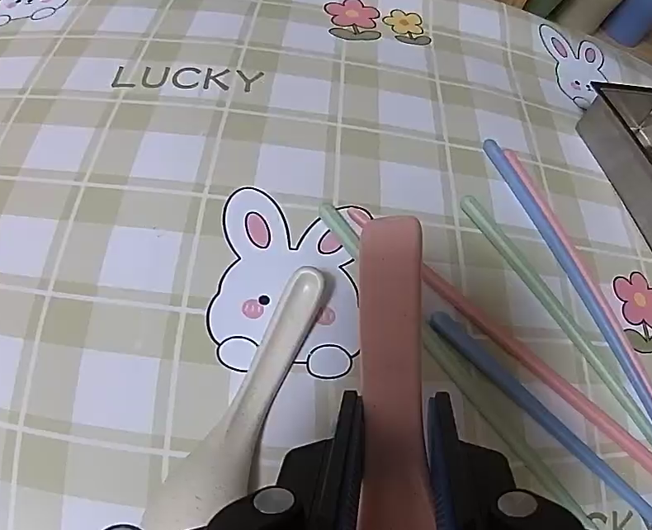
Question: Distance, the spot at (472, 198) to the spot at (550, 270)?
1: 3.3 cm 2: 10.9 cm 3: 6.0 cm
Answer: 3: 6.0 cm

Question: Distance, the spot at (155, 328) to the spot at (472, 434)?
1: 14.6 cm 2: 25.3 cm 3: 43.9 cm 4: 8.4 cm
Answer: 1: 14.6 cm

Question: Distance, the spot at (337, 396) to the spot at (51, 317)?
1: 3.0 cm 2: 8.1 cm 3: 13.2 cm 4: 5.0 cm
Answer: 3: 13.2 cm

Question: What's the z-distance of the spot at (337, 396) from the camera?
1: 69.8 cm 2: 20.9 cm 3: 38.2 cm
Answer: 2: 20.9 cm

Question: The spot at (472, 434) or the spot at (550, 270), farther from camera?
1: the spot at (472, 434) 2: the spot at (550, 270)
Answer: 2: the spot at (550, 270)

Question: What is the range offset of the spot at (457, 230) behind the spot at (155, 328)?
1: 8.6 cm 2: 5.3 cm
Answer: 2: 5.3 cm

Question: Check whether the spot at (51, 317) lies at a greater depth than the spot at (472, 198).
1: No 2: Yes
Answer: 1: No

